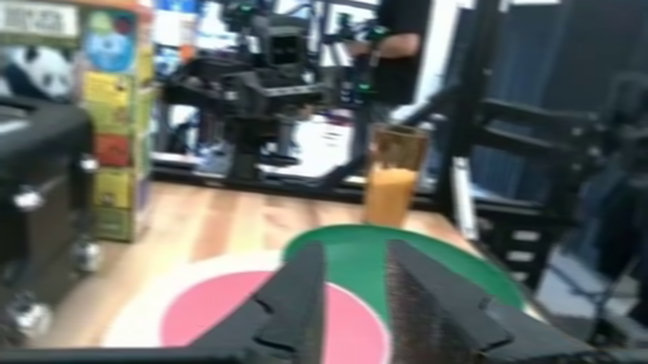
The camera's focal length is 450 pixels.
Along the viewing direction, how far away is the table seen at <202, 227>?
It's about 59.9 centimeters away.
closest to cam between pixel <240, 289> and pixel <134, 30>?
I'd say pixel <240, 289>.
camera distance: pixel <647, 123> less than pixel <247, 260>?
no
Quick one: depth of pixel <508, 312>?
About 6.9 centimeters.
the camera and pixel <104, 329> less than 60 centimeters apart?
yes
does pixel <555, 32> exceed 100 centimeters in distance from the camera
yes
